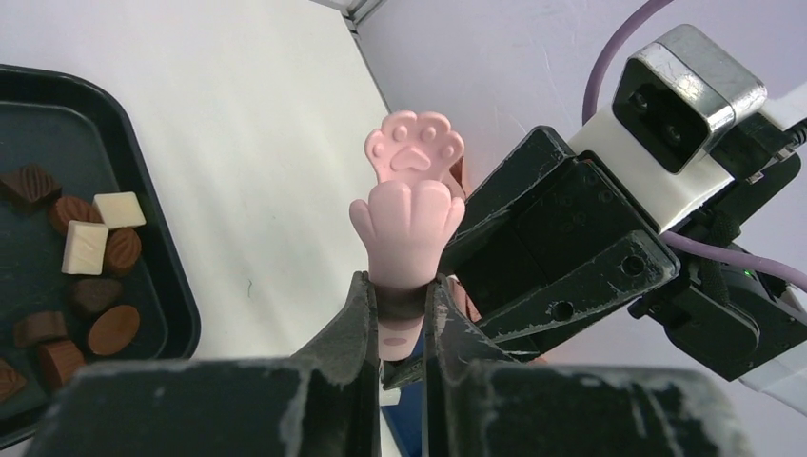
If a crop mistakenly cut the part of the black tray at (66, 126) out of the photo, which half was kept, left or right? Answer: right
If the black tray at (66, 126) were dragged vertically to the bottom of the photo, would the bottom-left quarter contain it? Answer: yes
